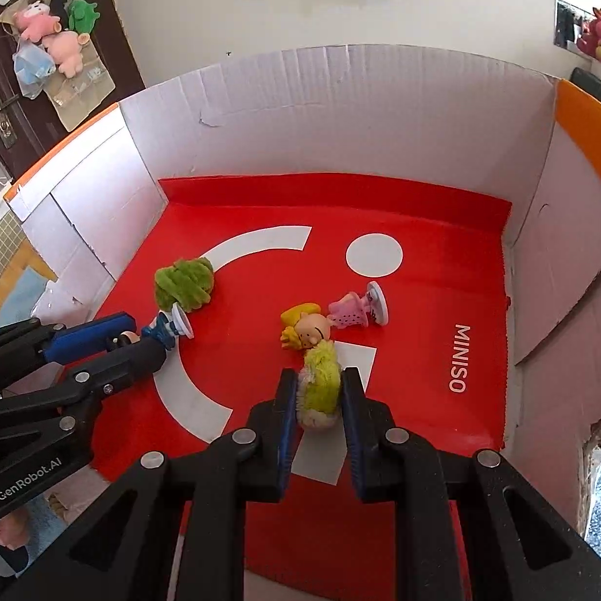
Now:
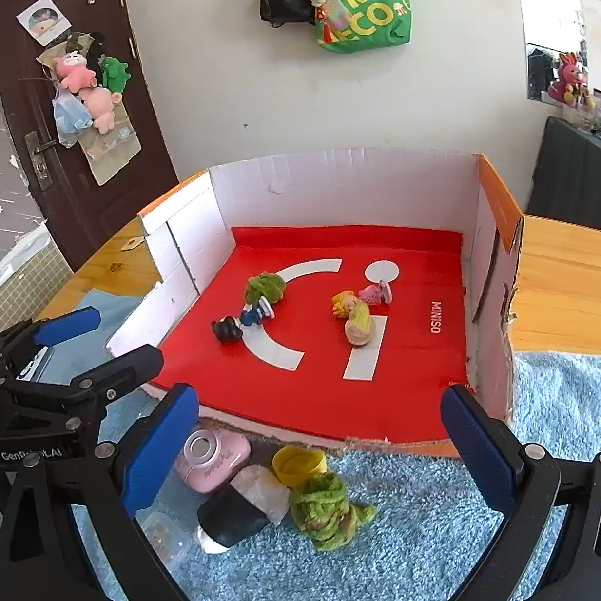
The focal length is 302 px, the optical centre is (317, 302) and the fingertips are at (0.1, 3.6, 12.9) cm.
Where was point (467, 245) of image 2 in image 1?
[515, 222]
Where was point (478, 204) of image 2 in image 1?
[547, 161]
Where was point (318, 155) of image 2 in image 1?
[270, 59]
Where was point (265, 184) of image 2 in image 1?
[194, 114]
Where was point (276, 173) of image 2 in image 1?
[207, 96]
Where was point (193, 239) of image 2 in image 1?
[97, 207]
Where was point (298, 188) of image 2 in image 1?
[242, 115]
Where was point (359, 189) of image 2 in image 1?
[339, 116]
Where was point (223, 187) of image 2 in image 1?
[140, 124]
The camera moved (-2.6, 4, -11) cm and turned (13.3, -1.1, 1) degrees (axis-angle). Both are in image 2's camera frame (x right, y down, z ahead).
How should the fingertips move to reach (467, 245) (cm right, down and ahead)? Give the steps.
Same point in image 1: (515, 222)
Lens distortion: too large to triangulate
Depth ≈ 25.9 cm
Right of the camera ≈ 14.4 cm
Down from the camera ≈ -5.4 cm
From the fingertips = (right, down, depth) - fingertips = (14.4, -5.4, 25.9) - (0.1, 3.6, 12.9) = (14.3, -9.0, 13.0) cm
Between the fingers? no
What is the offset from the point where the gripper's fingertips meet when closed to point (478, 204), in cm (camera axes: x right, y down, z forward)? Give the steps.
Same point in image 1: (547, 161)
Lens distortion: too large to triangulate
Depth ≈ 23.1 cm
Right of the camera ≈ 14.4 cm
Down from the camera ≈ -8.6 cm
From the fingertips = (right, down, depth) - fingertips = (14.4, -8.6, 23.1) - (0.1, 3.6, 12.9) = (14.3, -12.2, 10.2) cm
Between the fingers? no
